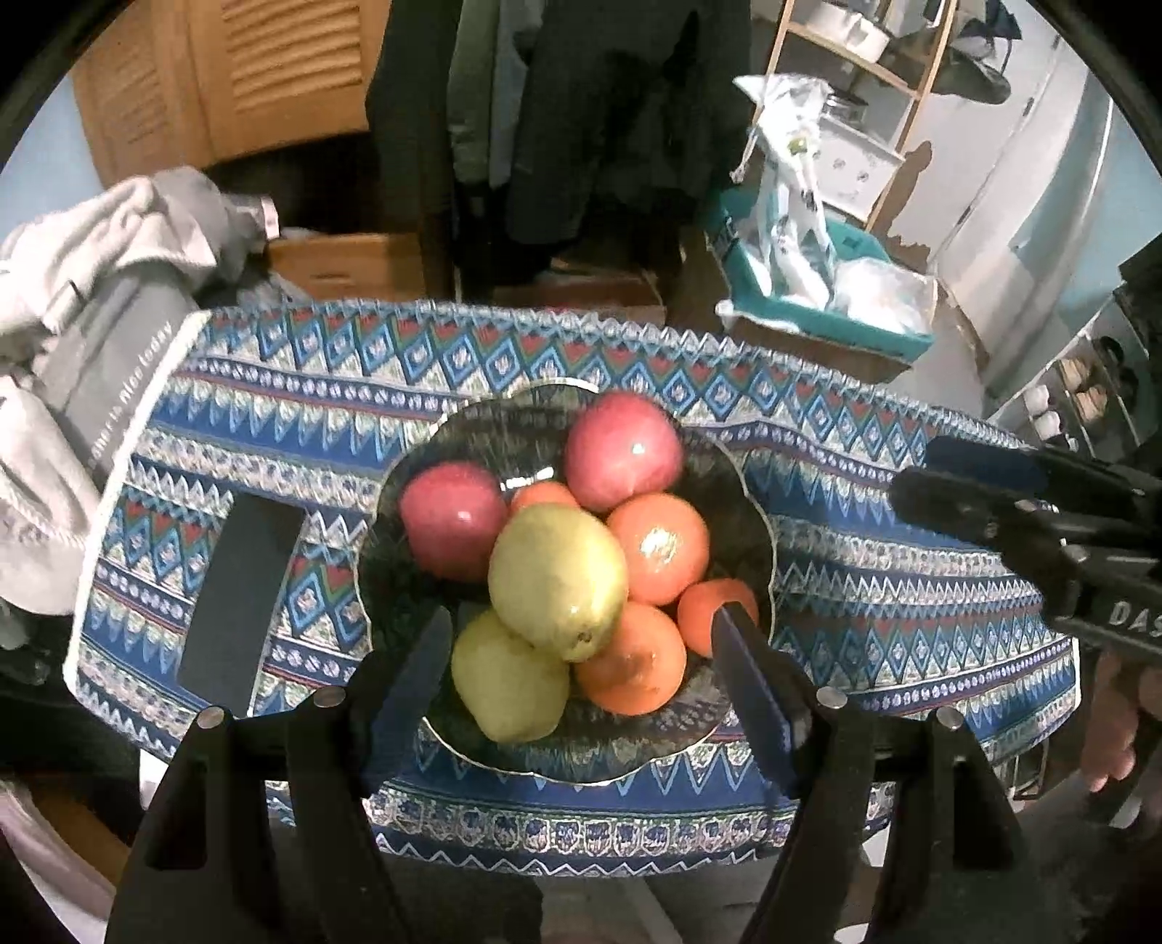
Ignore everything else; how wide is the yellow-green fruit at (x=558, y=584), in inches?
around 2.6 in
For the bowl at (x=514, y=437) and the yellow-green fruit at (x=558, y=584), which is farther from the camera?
the bowl
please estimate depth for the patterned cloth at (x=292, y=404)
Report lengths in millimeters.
around 306 mm
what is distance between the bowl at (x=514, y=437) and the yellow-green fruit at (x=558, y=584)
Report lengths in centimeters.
around 15.1 cm
